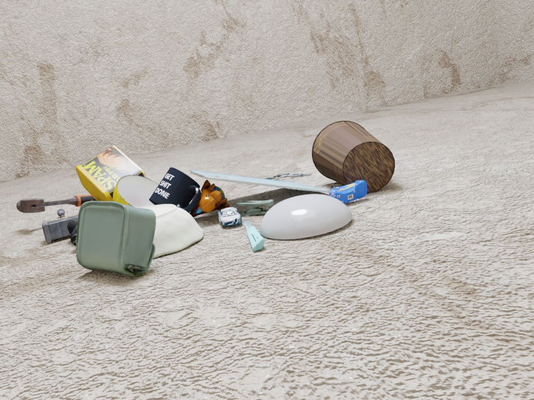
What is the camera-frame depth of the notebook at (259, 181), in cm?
107.4
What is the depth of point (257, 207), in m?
0.958
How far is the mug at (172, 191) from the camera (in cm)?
99.0
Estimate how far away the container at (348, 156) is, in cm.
103.2
